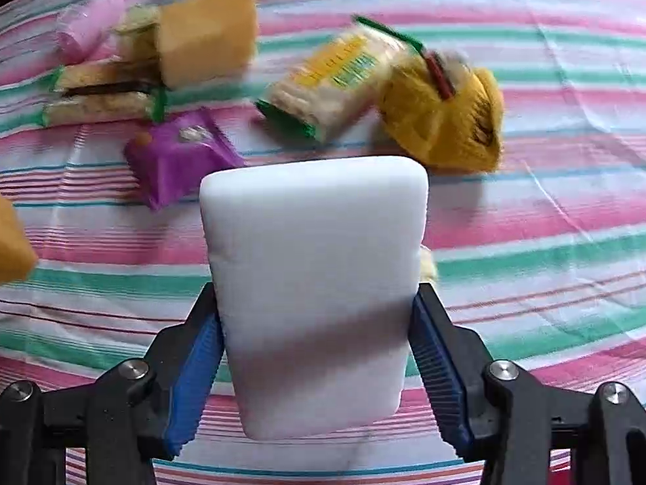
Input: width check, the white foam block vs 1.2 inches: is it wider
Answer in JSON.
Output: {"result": true}
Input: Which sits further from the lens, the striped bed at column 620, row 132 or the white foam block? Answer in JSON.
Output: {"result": "striped bed"}
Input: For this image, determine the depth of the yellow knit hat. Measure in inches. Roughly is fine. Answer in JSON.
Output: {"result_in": 8}
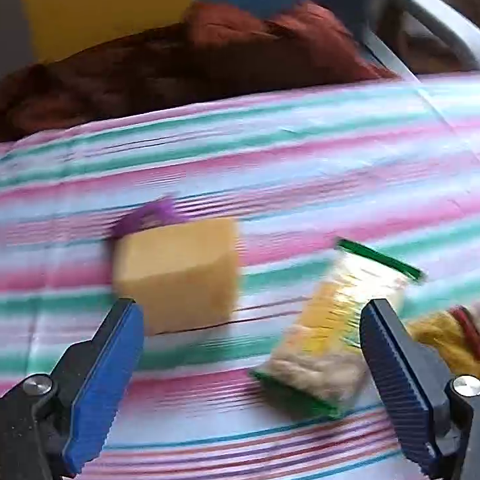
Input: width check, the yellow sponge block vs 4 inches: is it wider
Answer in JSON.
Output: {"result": false}
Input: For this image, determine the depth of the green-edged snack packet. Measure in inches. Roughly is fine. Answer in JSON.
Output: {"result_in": 8}
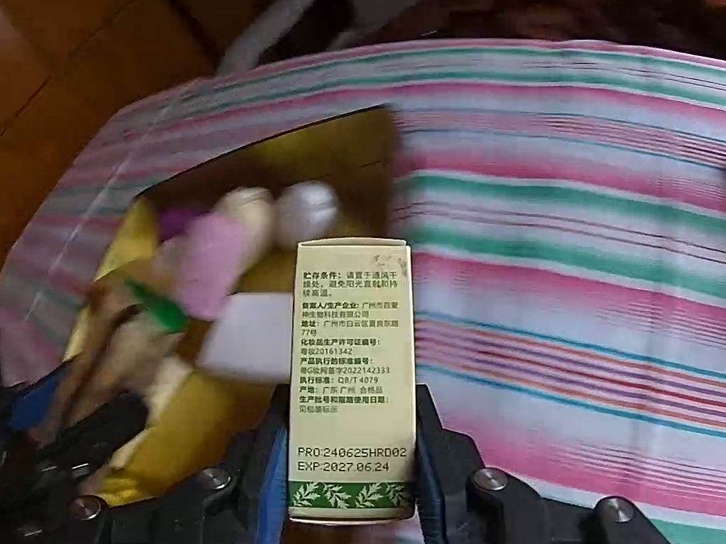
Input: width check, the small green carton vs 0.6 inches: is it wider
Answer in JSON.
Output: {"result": true}
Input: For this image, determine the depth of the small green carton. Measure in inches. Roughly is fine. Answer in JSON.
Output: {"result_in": 4}
